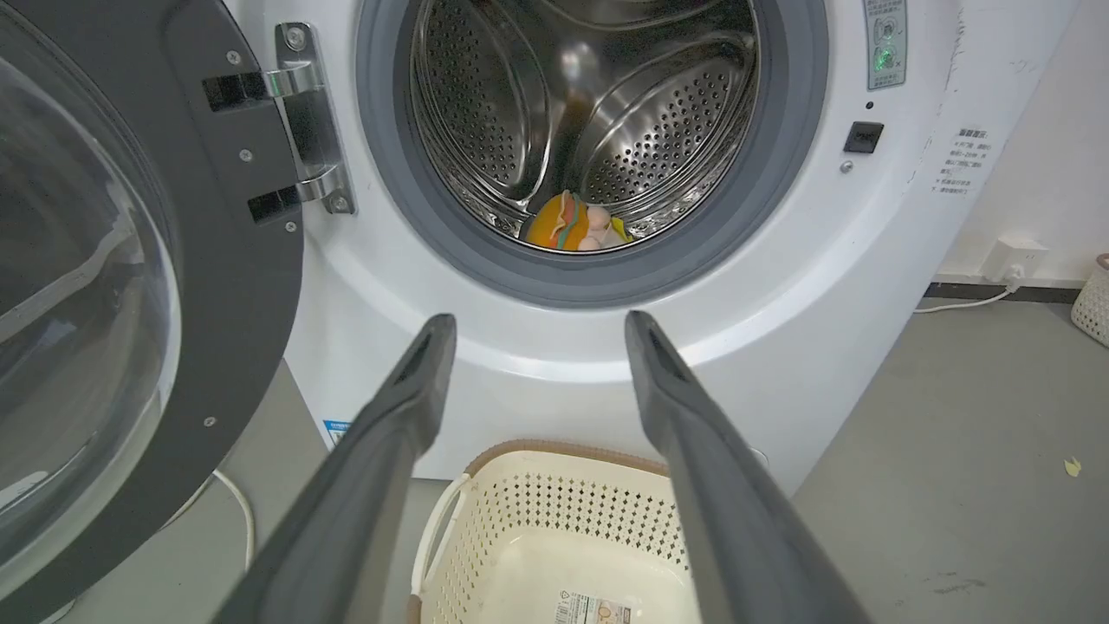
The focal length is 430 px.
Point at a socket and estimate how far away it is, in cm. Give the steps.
Location: (1018, 252)
Edge pixels: (1000, 281), (1026, 239)
Size in the image = √((1026 − 1000)² + (281 − 239)²) = 49 px
Actual size ≈ 10.3 cm
Distance = focal length × actual size / size in the image = 430 × 10.3 / 49 = 90.4 cm
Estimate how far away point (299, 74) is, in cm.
30.6
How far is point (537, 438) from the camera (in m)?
0.517
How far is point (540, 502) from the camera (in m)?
0.530
